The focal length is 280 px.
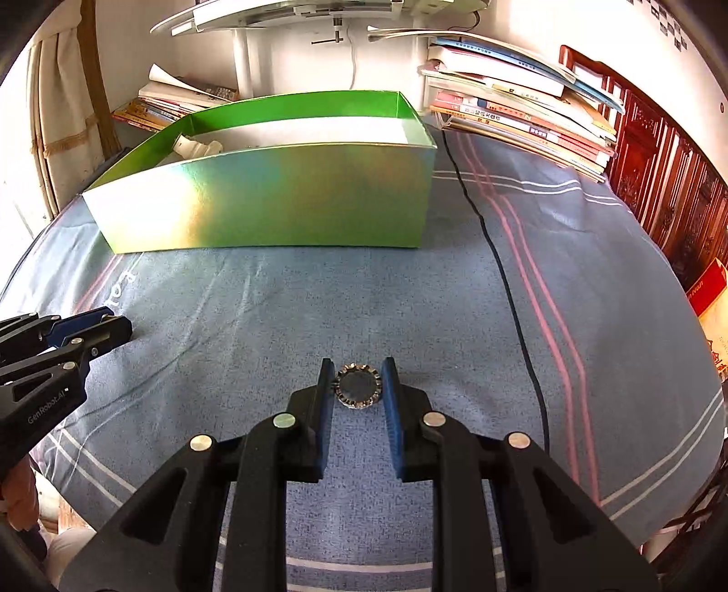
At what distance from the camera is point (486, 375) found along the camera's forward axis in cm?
12.7

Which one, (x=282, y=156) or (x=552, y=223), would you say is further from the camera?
(x=552, y=223)

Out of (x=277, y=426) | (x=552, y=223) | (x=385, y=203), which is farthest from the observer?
(x=552, y=223)

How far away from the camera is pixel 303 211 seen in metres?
0.16

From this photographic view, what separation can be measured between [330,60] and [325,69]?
0.076 feet

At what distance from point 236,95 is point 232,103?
0.28 meters

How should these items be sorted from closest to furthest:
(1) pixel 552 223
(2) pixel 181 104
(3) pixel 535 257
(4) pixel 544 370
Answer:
(4) pixel 544 370, (3) pixel 535 257, (1) pixel 552 223, (2) pixel 181 104

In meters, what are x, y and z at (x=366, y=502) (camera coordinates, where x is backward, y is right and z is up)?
(-0.092, 0.003, -0.084)

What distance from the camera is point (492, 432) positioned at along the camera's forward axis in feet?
0.35

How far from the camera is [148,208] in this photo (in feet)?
0.50

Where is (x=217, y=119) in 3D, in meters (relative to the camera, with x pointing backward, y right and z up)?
(-0.269, -0.180, 0.224)

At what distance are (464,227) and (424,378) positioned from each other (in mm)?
128

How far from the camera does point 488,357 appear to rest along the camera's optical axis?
0.13 m

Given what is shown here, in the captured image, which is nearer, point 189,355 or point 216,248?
point 189,355

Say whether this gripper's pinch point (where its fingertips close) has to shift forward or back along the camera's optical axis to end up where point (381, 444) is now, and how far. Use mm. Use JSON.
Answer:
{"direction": "back", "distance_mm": 21}

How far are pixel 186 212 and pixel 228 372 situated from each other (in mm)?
112

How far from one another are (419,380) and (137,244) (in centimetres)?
23.7

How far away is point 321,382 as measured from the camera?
0.332 feet

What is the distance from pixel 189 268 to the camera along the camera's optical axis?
17.6 centimetres

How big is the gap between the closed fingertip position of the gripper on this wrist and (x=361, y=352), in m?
0.01

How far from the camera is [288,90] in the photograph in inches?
19.06

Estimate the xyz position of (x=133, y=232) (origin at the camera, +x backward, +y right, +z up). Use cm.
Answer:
(-16.9, -18.5, 5.2)

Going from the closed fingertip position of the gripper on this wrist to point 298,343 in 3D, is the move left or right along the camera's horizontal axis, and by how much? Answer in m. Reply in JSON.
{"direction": "left", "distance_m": 0.033}

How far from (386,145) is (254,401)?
0.14m

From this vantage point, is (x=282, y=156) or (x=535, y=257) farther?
(x=535, y=257)

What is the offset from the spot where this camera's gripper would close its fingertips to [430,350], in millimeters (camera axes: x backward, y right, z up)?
(-9, 35, 9)

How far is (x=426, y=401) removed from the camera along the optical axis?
92mm
